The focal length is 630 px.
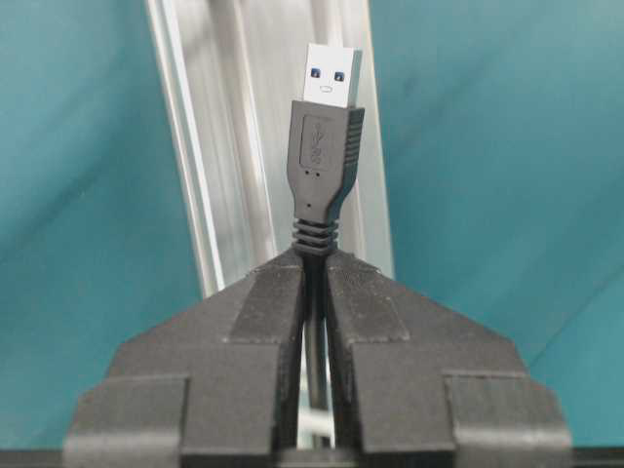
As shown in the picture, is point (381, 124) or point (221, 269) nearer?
point (221, 269)

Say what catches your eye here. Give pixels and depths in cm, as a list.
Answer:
- plug [326,146]: 12.8 cm

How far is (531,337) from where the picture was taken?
0.948 ft

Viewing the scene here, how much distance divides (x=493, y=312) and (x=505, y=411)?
205 mm

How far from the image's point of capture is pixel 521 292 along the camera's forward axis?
279mm

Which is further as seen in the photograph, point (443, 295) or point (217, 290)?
point (443, 295)

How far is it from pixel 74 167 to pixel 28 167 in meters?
0.013

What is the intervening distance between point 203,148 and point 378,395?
0.358 feet

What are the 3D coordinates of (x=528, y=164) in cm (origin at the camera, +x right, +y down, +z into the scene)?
(9.1, -3.3, 26.3)

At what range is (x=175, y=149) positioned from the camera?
19.9 centimetres

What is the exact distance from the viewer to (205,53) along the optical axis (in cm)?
16.9

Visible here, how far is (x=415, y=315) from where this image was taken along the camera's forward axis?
102 millimetres

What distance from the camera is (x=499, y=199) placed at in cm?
26.1

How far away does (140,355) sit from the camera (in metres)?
0.085

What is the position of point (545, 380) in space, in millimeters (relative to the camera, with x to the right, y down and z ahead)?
(113, 65, 301)

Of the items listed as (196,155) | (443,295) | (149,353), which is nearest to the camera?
(149,353)

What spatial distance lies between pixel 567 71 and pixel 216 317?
0.705 feet

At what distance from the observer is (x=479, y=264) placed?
265 millimetres
